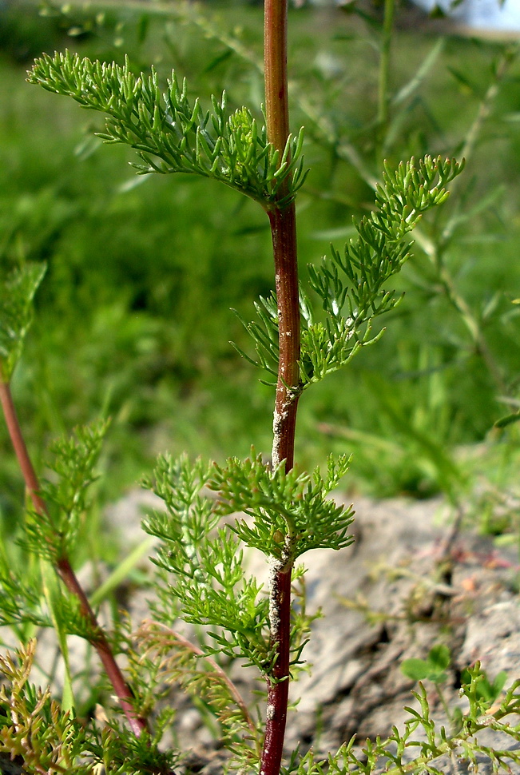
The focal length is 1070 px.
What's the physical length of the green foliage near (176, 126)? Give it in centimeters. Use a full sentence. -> The object referred to as the green foliage near (176, 126) is roughly 5 cm long.
